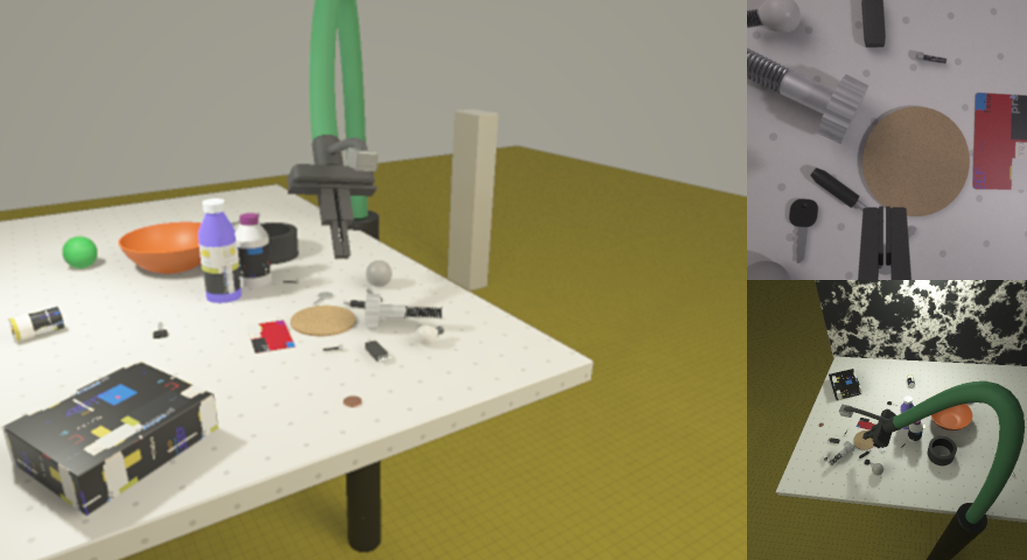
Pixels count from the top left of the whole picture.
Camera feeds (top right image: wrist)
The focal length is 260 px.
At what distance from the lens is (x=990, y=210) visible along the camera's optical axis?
0.751 feet

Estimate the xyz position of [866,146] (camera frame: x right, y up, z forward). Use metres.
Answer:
(-0.017, -0.005, 0.210)

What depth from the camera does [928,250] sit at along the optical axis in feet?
0.727

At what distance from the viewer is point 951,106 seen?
0.735 ft

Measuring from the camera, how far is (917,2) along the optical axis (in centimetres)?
22.0

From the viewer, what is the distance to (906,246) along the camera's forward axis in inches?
4.39

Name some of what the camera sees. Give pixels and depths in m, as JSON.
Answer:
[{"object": "bolt", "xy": [794, 86], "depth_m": 0.174}, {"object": "coaster", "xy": [916, 160], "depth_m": 0.216}, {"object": "plug", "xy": [836, 188], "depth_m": 0.200}, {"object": "card", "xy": [1001, 142], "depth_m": 0.229}, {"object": "key", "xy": [802, 222], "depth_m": 0.204}]

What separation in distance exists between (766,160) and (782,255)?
78mm

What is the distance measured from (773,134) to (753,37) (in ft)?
0.256

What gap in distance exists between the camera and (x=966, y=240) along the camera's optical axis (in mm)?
226

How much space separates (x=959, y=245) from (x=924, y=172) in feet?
0.238

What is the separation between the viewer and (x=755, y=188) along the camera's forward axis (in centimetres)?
20.3

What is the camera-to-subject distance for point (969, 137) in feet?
0.743

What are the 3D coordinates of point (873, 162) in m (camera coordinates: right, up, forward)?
(-0.011, -0.019, 0.211)
